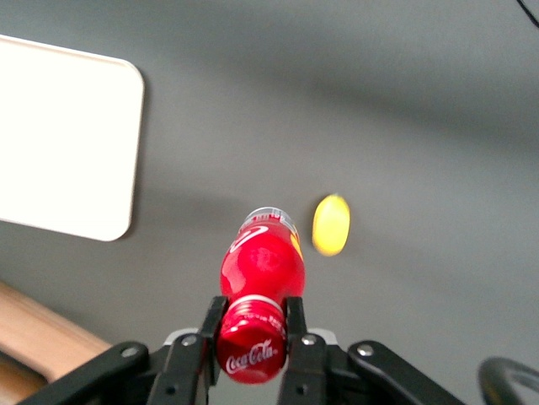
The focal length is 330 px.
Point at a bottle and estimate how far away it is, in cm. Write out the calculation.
Location: (261, 261)
Endpoints: (222, 294), (300, 297)
Size in pixels = sqrt((300 - 222)**2 + (297 - 294)**2) = 78 px
Real size ~ 3.9 cm
Distance = focal length * real size / size in pixels = 330 * 3.9 / 78 = 16.5 cm
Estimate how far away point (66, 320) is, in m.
0.53
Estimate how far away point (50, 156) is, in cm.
48.1
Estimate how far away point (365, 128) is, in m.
0.47
